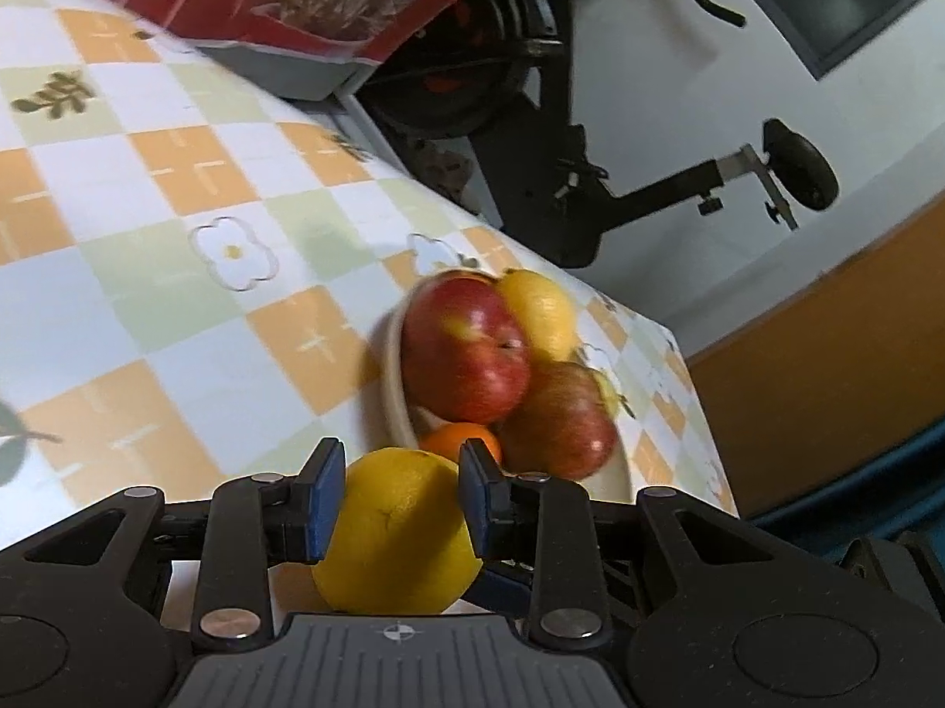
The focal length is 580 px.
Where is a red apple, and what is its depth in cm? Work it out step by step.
Position in the image: (461, 343)
Opposite edges: (465, 274), (465, 420)
Span in pixels = 420 - 274 = 146 px
Physical span ≈ 6.7 cm
Depth = focal length * physical span / span in pixels = 580 * 6.7 / 146 = 26.6 cm
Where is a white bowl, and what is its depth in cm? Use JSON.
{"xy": [612, 483], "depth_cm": 34.0}
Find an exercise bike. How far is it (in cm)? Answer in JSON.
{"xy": [457, 78], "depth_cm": 124.4}
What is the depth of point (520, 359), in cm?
26.6
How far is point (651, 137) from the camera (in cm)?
130.7
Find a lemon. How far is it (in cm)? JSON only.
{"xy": [401, 549], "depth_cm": 14.3}
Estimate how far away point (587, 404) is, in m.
0.28
